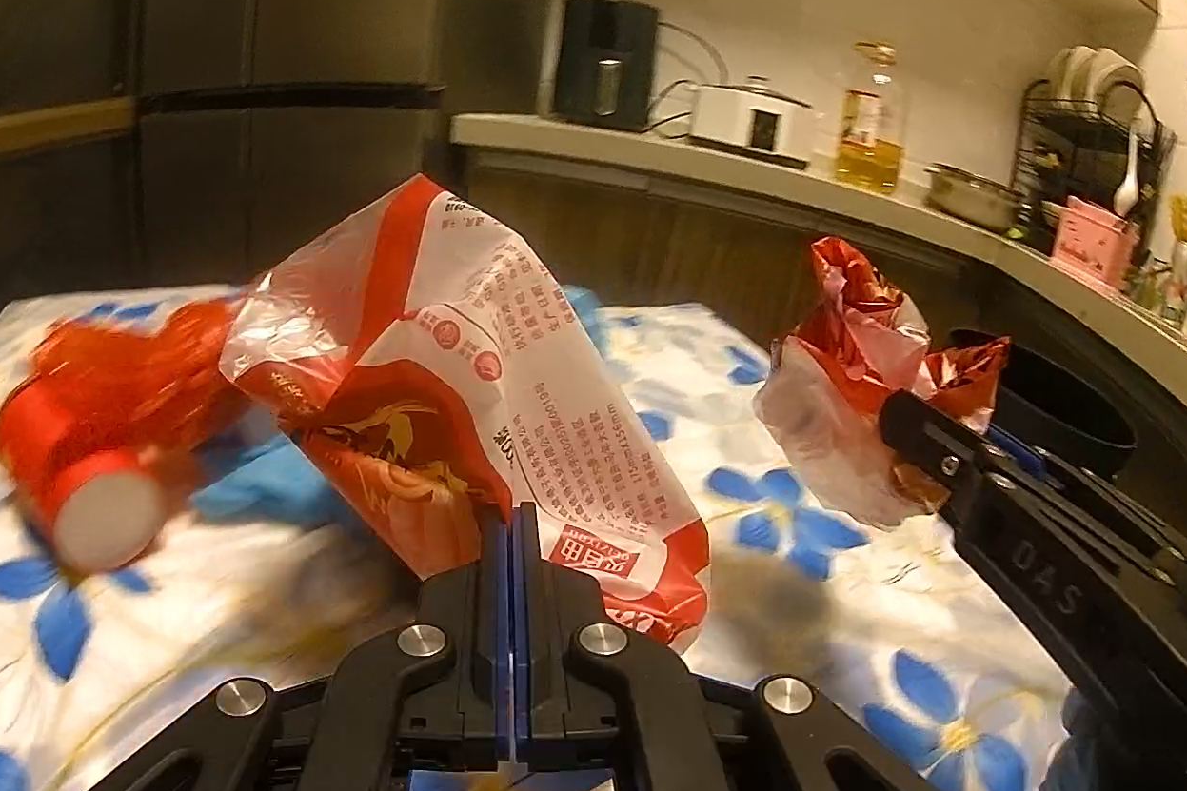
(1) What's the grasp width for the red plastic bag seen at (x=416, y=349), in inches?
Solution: About 2.6in, judging by the image.
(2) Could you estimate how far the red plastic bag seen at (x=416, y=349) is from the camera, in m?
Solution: Depth: 0.125m.
